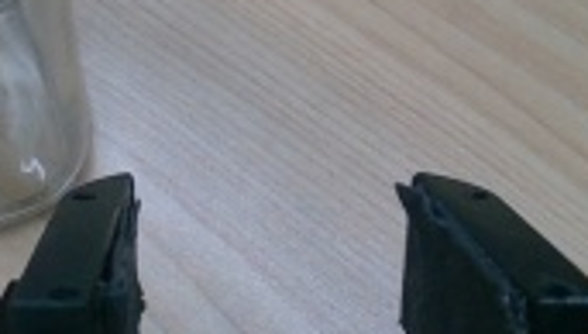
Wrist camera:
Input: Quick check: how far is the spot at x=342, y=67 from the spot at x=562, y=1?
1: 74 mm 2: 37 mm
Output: 1
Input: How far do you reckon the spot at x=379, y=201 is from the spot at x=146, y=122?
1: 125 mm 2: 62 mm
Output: 2
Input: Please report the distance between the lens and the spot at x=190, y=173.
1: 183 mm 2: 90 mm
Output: 1
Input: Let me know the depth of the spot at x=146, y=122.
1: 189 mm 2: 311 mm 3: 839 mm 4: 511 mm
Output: 1
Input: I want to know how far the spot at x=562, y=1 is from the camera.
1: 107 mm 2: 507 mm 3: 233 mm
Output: 3
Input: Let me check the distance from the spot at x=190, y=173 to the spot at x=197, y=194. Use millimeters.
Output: 6 mm.
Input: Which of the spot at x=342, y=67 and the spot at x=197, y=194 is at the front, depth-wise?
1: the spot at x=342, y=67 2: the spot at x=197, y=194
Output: 2
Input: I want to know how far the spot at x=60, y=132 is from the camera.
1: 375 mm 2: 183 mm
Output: 2
